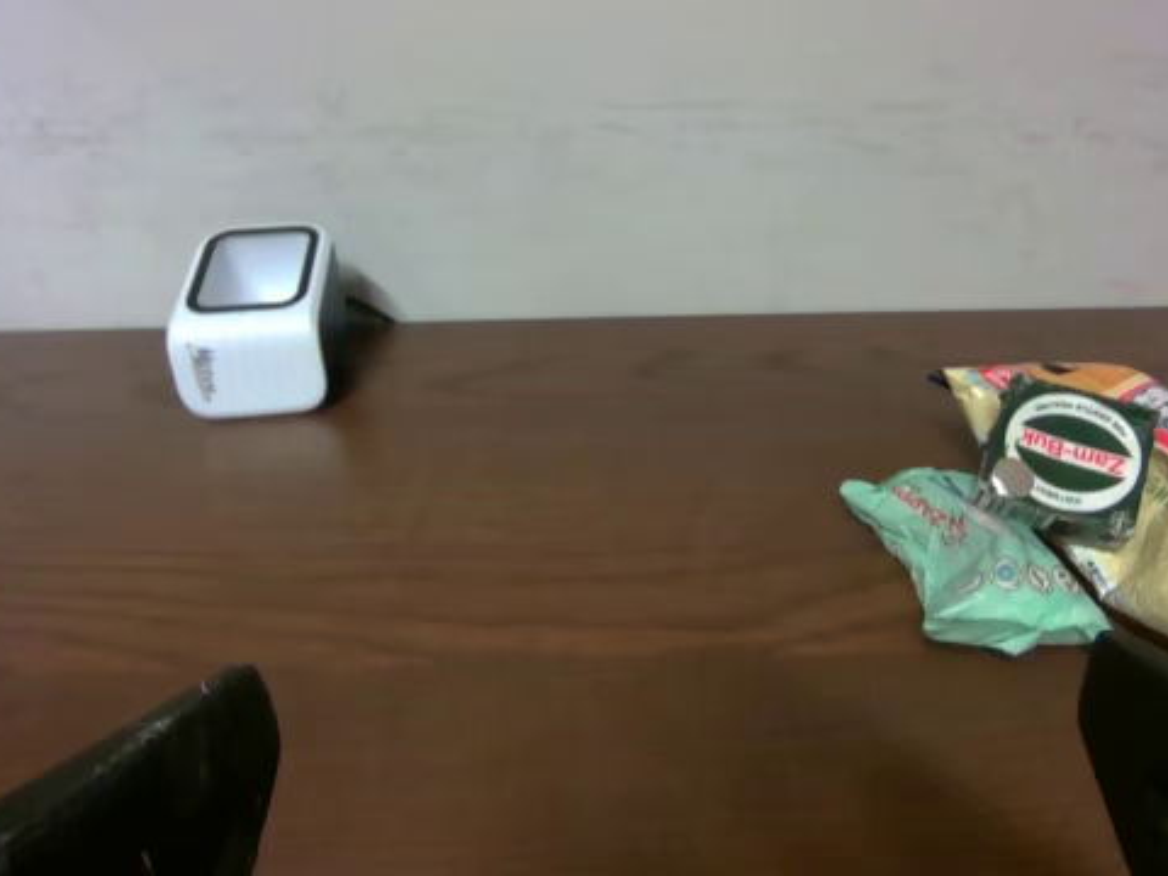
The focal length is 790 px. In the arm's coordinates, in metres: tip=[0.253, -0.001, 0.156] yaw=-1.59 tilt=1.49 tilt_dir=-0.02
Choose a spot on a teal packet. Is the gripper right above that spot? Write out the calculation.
Teal packet: at (1003, 599)
Going straight down, the gripper lands: below the picture
Gap right in the picture ≈ 0.132 m
Gap up in the picture ≈ 0.172 m
Picture right, in the arm's axes = (cos(yaw), sin(yaw)) = (cos(-1.59), sin(-1.59)) = (-0.019, -1.000)
Picture up, in the arm's axes = (-sin(yaw), cos(yaw)) = (1.000, -0.019)
Move = gap right × picture right + gap up × picture up = 0.132 × (-0.019, -1.000) + 0.172 × (1.000, -0.019) = (0.169, -0.135) m
New position = tip + move = (0.253, -0.001) + (0.169, -0.135) = (0.422, -0.136) m
Distance to move = √(0.169² + (-0.135)²) = 0.216 m
Lined up (within 0.02 m)? 0.216 ≥ 0.02, so no
